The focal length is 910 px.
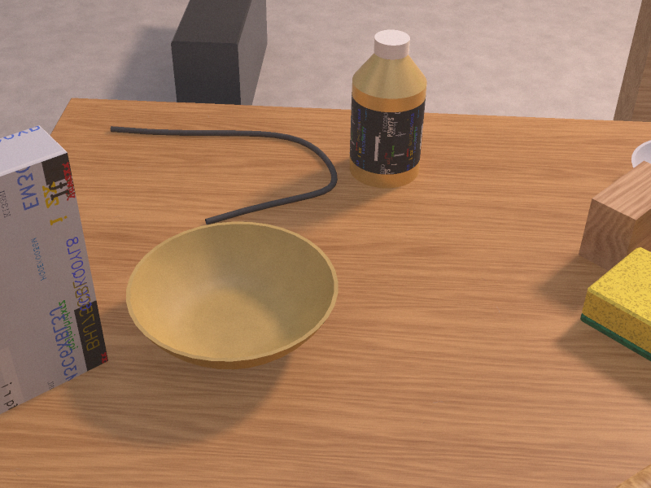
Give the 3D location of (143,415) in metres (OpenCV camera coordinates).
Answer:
(-0.122, 0.115, 0.609)

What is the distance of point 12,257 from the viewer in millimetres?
550

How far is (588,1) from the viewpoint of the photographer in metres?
2.905

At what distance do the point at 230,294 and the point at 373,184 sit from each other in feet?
0.632

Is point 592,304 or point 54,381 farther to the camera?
point 592,304

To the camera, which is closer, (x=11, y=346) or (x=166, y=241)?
(x=11, y=346)

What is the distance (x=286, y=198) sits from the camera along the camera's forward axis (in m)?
0.796

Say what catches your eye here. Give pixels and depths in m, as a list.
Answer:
- bowl [232, 294]: 0.700 m

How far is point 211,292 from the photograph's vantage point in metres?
0.700

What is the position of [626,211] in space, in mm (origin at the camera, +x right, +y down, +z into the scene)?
(233, -25, 700)

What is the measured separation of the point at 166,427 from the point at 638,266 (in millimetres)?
369

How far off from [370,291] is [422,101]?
184 mm

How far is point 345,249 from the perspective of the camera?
751mm

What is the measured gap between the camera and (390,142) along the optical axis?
0.790 metres

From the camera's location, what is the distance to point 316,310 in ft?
2.170

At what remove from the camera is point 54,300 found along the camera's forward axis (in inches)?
23.13

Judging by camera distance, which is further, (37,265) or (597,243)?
(597,243)

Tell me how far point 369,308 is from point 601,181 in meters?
0.282
